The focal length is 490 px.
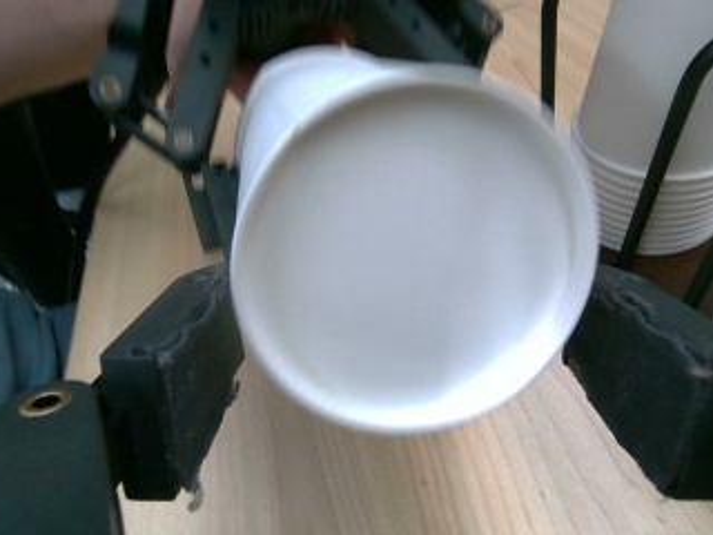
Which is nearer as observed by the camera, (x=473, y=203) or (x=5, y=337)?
(x=473, y=203)

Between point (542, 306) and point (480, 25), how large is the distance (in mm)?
109

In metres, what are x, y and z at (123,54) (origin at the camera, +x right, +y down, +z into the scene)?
(-0.065, -0.060, 0.136)

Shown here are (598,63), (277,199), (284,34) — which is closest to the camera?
(277,199)

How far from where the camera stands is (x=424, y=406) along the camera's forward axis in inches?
3.75

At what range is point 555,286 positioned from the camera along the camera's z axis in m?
0.09

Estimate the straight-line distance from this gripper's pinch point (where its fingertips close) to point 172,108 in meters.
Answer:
0.08

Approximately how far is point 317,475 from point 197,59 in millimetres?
171

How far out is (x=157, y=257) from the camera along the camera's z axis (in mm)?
326

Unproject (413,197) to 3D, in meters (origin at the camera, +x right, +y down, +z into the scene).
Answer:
(0.010, -0.012, 0.086)

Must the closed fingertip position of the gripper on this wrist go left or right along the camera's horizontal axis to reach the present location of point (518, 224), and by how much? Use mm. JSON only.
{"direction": "right", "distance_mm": 19}

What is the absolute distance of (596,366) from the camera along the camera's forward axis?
0.09 meters

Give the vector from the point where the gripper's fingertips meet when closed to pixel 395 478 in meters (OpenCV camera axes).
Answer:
(0.006, 0.083, 0.093)

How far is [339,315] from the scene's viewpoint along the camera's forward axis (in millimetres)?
91

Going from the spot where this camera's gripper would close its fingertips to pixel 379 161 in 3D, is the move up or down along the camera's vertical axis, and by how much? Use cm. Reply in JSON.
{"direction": "up", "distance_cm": 2.5}

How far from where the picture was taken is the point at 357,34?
164 millimetres

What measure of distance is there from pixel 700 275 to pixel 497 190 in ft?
0.46

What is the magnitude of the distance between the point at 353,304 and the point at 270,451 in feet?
0.52

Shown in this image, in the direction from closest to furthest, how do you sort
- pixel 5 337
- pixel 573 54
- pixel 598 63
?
1. pixel 598 63
2. pixel 5 337
3. pixel 573 54

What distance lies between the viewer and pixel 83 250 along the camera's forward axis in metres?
0.39

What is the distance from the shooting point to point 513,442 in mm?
203

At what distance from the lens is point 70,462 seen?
5.3 centimetres

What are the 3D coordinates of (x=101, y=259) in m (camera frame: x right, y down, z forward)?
(-0.176, -0.005, 0.336)

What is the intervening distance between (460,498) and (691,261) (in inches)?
6.07

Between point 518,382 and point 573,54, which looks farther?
point 573,54

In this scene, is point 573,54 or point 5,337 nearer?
point 5,337
